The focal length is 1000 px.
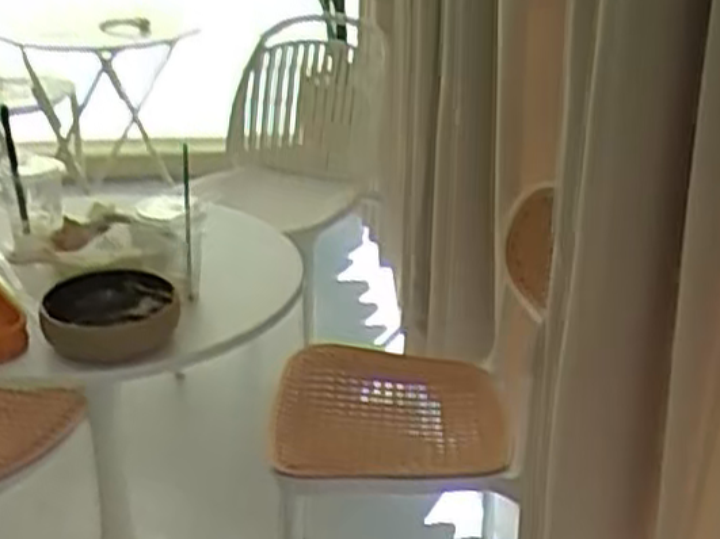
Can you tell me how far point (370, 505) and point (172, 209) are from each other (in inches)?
32.98

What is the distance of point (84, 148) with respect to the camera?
7.846 ft

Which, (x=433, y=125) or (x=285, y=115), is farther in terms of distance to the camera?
(x=285, y=115)

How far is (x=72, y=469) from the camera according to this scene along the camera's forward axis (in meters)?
1.79

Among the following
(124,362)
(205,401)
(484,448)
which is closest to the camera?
(124,362)

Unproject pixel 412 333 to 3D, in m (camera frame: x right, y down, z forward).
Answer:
(0.091, 0.111, 1.725)

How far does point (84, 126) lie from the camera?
93.09 inches

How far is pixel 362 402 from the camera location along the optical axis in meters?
1.58

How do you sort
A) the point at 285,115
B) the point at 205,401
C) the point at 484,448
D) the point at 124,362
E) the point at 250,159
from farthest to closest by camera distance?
1. the point at 285,115
2. the point at 250,159
3. the point at 205,401
4. the point at 484,448
5. the point at 124,362

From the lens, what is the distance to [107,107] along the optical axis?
2.31 m

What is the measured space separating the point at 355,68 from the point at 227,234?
0.79 m

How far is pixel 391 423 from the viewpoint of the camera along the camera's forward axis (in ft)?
5.17

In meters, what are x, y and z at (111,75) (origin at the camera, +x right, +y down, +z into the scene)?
(-0.549, -0.431, 2.202)

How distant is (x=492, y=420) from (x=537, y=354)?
242 mm

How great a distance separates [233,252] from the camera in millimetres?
1271

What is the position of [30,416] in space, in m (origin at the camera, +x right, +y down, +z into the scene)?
(-0.407, 0.182, 1.227)

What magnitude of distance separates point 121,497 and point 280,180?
0.68m

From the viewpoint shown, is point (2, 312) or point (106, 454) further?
point (106, 454)

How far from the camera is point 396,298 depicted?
7.289 ft

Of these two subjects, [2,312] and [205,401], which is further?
[205,401]

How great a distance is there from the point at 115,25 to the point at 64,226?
0.90 metres

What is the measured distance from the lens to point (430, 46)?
4.799ft
